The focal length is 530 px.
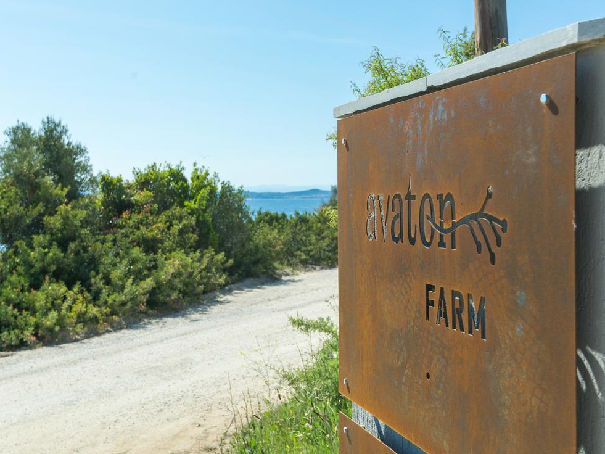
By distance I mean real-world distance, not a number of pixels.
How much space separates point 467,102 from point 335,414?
3.24 metres

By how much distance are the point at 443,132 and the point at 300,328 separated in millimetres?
4094

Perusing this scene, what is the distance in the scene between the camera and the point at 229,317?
10.5 meters

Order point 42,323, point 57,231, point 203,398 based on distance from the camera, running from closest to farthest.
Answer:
point 203,398
point 42,323
point 57,231

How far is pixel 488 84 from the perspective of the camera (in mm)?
1504

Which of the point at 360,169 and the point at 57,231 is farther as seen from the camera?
the point at 57,231

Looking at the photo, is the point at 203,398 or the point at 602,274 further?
the point at 203,398

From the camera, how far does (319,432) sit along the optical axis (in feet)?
13.2

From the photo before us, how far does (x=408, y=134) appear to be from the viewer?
185 cm

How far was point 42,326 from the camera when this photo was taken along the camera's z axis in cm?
893

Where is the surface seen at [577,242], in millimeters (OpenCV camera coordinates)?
(674, 37, 1303)

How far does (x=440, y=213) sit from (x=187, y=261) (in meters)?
11.0

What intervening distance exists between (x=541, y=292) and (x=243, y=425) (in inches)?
165

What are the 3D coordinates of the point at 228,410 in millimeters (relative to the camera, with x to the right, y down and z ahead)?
(-804, 1995, 5782)

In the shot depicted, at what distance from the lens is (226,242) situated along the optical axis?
15.4 meters

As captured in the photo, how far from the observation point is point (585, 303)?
1288 millimetres

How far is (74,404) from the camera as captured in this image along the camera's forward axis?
20.5 ft

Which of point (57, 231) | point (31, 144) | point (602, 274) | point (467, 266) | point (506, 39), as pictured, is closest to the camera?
point (602, 274)

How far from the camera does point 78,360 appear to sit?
805cm

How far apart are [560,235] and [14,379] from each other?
783 centimetres

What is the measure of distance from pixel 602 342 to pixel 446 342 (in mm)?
489

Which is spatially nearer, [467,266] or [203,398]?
[467,266]

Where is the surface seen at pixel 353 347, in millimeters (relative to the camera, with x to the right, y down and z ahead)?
(216, 515, 2273)
